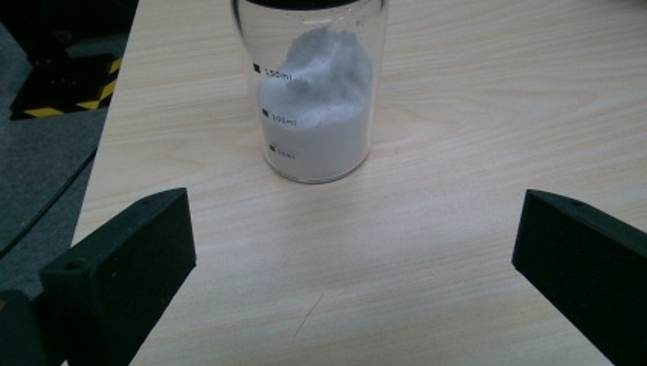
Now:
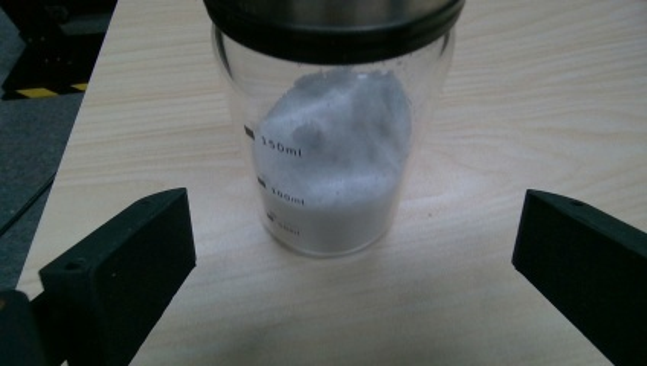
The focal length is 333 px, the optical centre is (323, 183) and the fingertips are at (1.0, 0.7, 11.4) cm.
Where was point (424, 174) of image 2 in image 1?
[392, 125]
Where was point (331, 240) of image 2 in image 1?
[318, 161]
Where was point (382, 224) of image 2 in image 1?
[356, 154]
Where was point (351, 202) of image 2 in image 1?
[329, 122]
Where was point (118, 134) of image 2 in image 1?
[144, 111]
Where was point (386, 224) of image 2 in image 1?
[361, 157]
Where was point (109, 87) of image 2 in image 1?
[136, 75]
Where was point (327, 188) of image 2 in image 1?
[312, 114]
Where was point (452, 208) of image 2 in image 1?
[415, 146]
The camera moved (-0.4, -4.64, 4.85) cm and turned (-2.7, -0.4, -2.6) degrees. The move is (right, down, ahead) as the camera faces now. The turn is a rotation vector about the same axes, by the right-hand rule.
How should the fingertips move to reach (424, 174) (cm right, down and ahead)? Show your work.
In image 1: (392, 125)
Lens distortion: small
Without the rotation = (392, 125) rotated by (2.7, 0.4, 2.6) degrees = (398, 112)
Shift in y = 112 - 174 = -62 px
Pixels from centre = 112 - 183 = -71 px
Depth = (focal length · move down - pixels from centre · move ahead) / shift = (333 · (-4.64) - (-71) · 4.85) / (-62) = (-1545.12 - (-344.35)) / (-62) = -1200.77 / (-62) = 19.4 cm
Right of the camera = (x - centre x) · depth / focal length = (424 - 323) · 19.4 / 333 = 5.9 cm
Down from the camera = (y - centre y) · depth / focal length = (174 - 183) · 19.4 / 333 = -0.5 cm
From the fingertips = (right, down, depth) - fingertips = (5.9, -0.5, 19.4) - (1.0, 0.7, 11.4) = (4.9, -1.2, 8.0) cm
Would closing now pinch that exact spot? no
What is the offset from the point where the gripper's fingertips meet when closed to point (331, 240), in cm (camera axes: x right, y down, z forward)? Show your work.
In image 1: (318, 161)
Lens distortion: small
Without the rotation = (318, 161) rotated by (2.7, 0.4, 2.6) degrees = (322, 145)
Shift in y = 145 - 240 = -95 px
Pixels from centre = 145 - 183 = -38 px
Depth = (focal length · move down - pixels from centre · move ahead) / shift = (333 · (-4.64) - (-38) · 4.85) / (-95) = (-1545.12 - (-184.3)) / (-95) = -1360.82 / (-95) = 14.3 cm
Right of the camera = (x - centre x) · depth / focal length = (331 - 323) · 14.3 / 333 = 0.3 cm
Down from the camera = (y - centre y) · depth / focal length = (240 - 183) · 14.3 / 333 = 2.4 cm
From the fingertips = (right, down, depth) - fingertips = (0.3, 2.4, 14.3) - (1.0, 0.7, 11.4) = (-0.7, 1.7, 2.9) cm
Would closing now pinch that exact spot? no
